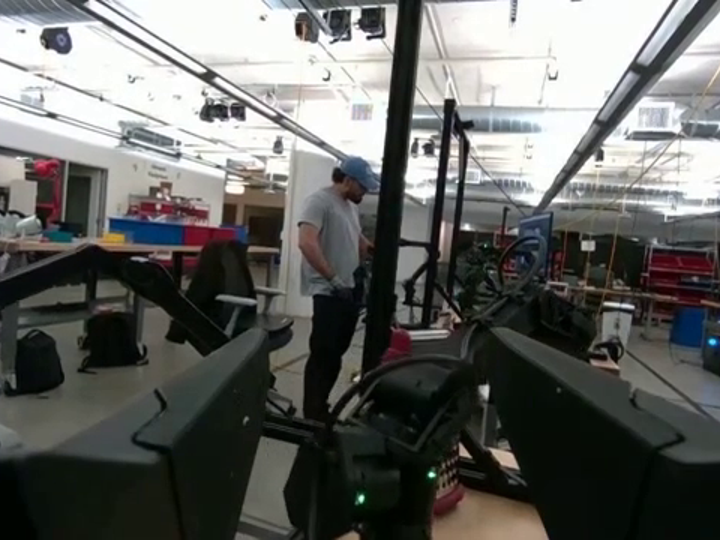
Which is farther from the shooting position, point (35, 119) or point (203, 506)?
point (35, 119)

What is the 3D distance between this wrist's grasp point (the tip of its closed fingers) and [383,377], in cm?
31.8

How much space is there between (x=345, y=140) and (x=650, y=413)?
18.716 ft

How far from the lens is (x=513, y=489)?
76.3 centimetres

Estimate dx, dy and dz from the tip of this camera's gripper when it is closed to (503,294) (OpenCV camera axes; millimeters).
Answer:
(144, 8, 410)

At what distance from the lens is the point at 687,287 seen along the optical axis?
555.4 centimetres

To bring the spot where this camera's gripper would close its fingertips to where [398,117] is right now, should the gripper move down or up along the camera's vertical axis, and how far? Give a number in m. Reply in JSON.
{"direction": "up", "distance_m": 0.271}

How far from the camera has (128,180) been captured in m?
5.454

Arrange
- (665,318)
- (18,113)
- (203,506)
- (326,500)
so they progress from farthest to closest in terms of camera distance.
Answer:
1. (665,318)
2. (18,113)
3. (326,500)
4. (203,506)

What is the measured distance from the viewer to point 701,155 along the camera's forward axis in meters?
5.267

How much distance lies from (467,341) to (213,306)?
2.713 metres

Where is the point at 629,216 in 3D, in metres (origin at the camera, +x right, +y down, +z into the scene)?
(2.985, -0.593, 5.517)

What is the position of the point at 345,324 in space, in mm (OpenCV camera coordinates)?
(-77, 281, 2514)

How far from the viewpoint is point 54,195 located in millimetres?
3369

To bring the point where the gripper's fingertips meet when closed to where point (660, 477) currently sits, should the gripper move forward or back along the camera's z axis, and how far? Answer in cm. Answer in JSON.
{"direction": "back", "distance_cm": 5.1}

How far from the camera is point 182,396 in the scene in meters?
0.071

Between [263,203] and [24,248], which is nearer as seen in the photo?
[24,248]

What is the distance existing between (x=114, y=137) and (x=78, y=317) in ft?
9.017

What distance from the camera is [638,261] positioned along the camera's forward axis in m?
5.589

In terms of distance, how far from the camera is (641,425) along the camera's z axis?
6.5 cm

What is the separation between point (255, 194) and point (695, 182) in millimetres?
4821

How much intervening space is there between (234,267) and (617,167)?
438.9 cm

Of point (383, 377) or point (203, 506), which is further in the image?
point (383, 377)

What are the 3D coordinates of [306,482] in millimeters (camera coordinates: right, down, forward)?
(-41, 163, 372)

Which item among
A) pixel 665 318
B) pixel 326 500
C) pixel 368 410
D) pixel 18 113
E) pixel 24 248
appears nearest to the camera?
pixel 326 500

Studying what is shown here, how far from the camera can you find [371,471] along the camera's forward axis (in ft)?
1.138

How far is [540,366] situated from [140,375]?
3930mm
